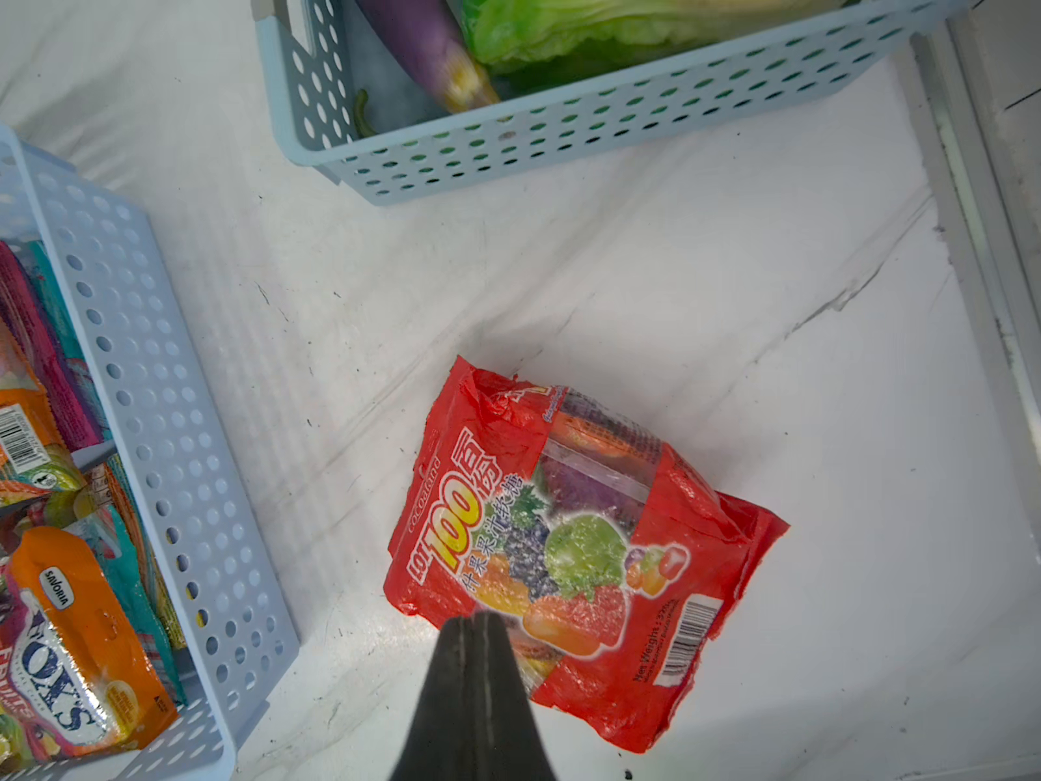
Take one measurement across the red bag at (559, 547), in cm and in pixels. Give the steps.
Real size ≈ 16.0 cm
Edge pixels: (416, 460), (707, 637)
Size in pixels = √((707 - 416)² + (637 - 460)²) = 341 px
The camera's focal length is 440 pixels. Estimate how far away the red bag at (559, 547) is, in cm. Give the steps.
Distance = focal length · real size / size in pixels = 440 · 16.0 / 341 = 20.6 cm
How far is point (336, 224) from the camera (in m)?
0.282
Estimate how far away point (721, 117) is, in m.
0.232
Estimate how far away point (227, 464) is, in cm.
29.0
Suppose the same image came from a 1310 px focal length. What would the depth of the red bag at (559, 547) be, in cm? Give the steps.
Distance = focal length · real size / size in pixels = 1310 · 16.0 / 341 = 61.5 cm
